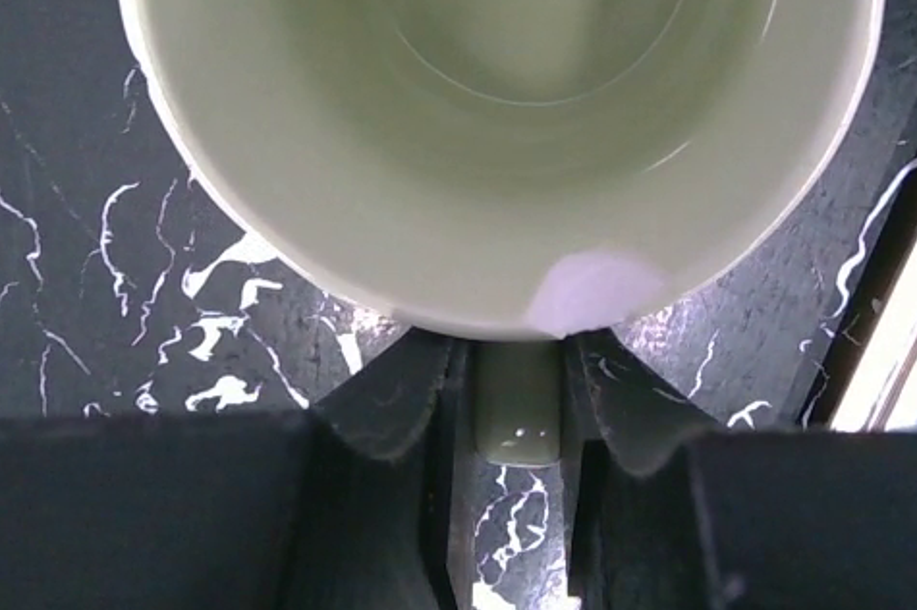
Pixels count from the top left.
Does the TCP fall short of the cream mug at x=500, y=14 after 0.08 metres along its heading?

no

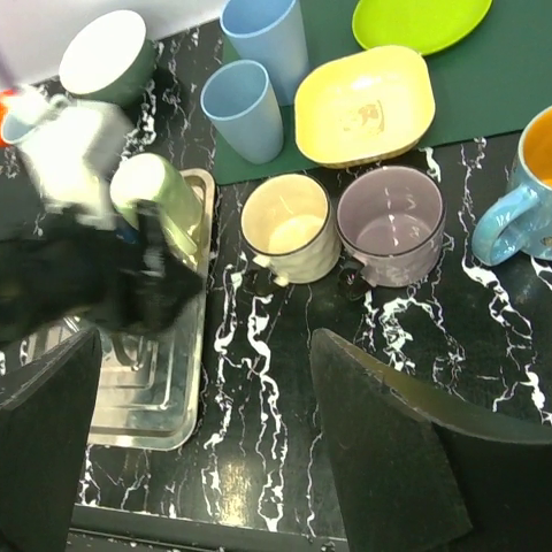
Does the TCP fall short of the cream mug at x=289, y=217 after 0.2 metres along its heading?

yes

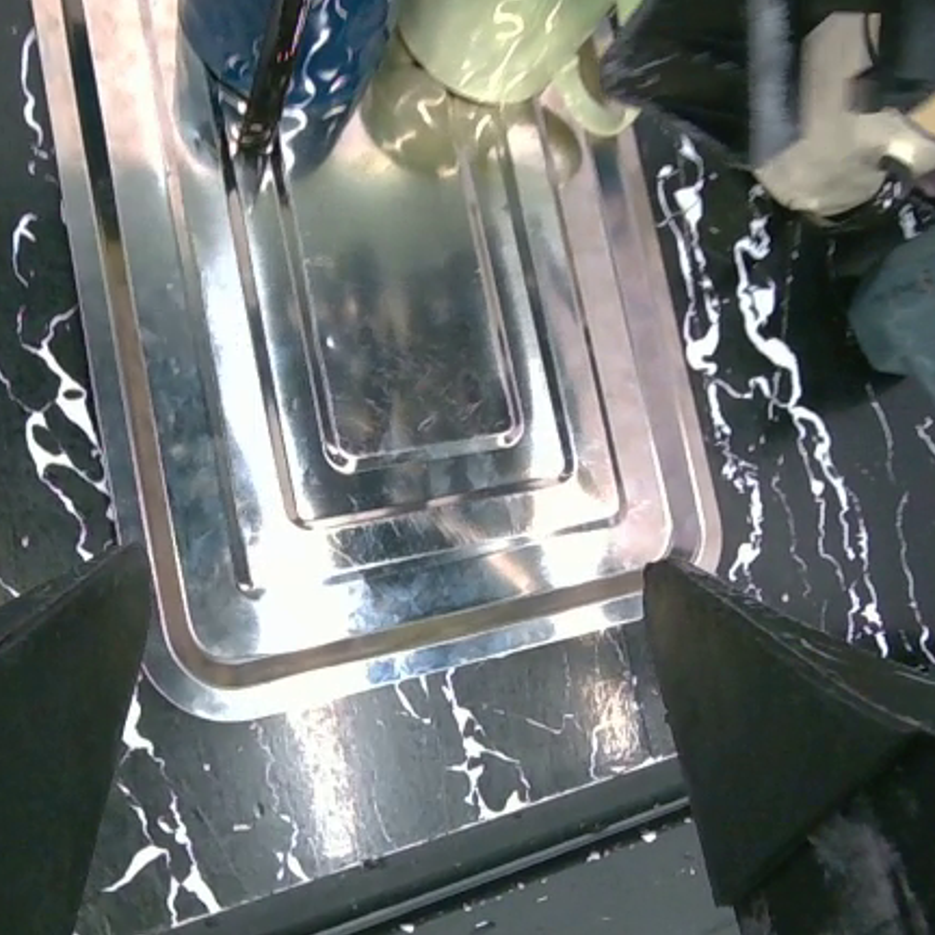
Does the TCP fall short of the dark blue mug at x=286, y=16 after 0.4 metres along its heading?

no

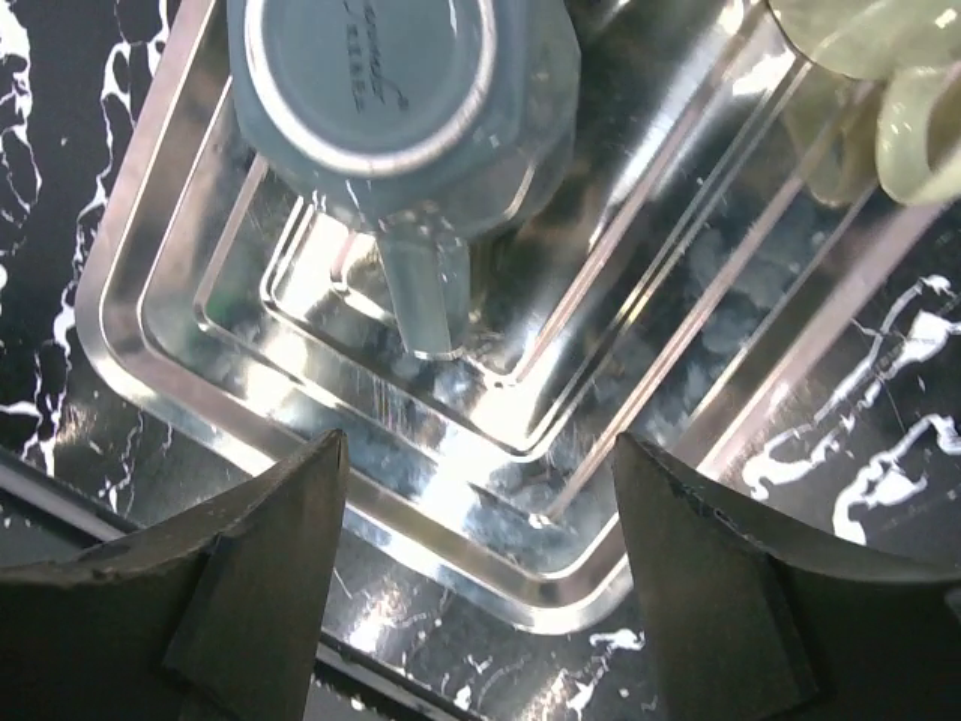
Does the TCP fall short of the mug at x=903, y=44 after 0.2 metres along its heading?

no

